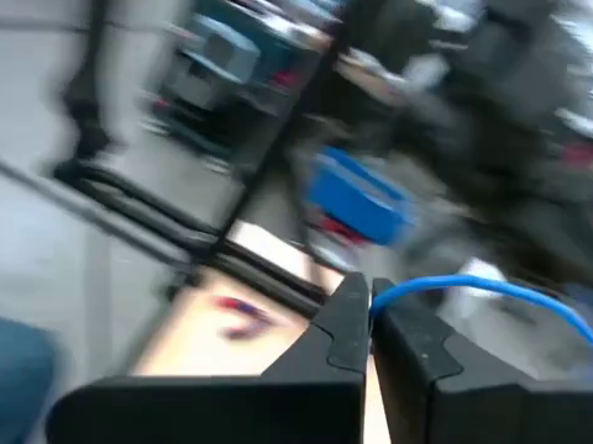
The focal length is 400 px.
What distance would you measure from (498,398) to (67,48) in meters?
3.309

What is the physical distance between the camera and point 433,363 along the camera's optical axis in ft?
0.200

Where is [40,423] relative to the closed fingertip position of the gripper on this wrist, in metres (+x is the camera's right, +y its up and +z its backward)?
(-0.311, -0.211, -0.370)

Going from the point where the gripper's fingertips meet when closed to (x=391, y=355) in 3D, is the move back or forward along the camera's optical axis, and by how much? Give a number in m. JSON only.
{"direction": "back", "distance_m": 0.028}

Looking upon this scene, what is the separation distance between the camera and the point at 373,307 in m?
0.088

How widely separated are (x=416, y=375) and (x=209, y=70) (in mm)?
2496

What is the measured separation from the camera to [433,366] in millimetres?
60

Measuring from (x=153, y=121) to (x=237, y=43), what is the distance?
0.746 meters

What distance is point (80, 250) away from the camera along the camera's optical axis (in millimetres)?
1522

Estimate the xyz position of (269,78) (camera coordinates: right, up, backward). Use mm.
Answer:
(-144, 816, -2290)

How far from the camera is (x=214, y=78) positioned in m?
2.369

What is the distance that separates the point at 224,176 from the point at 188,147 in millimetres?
300

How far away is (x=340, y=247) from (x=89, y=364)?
1.454m

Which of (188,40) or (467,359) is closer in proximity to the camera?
(467,359)

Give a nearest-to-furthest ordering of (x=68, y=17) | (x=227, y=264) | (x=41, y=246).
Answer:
(x=227, y=264) < (x=41, y=246) < (x=68, y=17)

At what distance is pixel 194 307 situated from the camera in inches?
22.71

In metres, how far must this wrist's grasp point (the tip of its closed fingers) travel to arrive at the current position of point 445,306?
0.605

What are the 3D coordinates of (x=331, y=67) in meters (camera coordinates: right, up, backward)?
(0.046, 0.196, -0.504)

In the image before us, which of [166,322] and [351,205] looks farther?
[351,205]

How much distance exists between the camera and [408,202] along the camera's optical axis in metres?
2.292

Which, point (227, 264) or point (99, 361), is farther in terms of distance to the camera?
point (99, 361)

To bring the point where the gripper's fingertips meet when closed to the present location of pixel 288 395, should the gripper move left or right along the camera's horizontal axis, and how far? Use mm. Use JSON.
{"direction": "left", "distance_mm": 21}

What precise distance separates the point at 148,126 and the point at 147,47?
145.0cm

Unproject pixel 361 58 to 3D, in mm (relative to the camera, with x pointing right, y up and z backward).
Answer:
(385, 960, -2319)

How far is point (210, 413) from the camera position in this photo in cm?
3.6

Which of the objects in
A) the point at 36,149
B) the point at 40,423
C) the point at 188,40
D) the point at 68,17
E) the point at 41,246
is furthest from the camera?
the point at 68,17

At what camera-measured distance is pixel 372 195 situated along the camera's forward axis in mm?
2086
